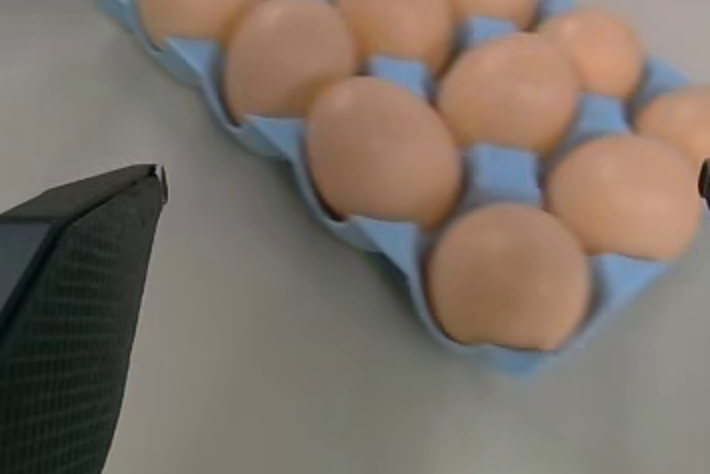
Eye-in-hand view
- depth reading for the egg @ (511, 279): 202 mm
